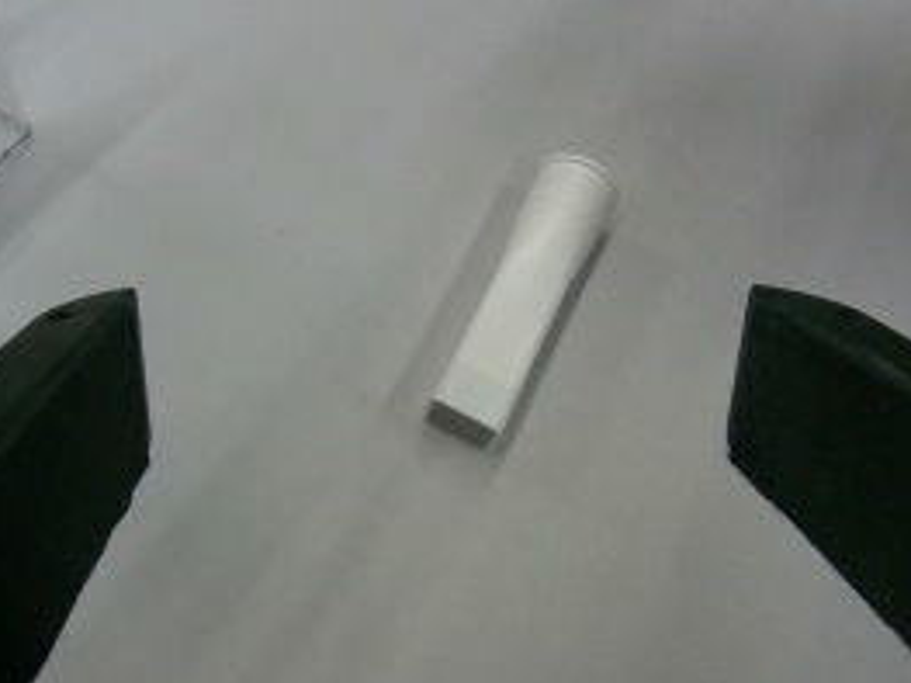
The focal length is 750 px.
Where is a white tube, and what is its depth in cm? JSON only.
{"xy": [573, 195], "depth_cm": 21.9}
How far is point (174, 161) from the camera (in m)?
0.24
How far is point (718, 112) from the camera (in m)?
0.28
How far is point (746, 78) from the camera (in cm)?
28.7
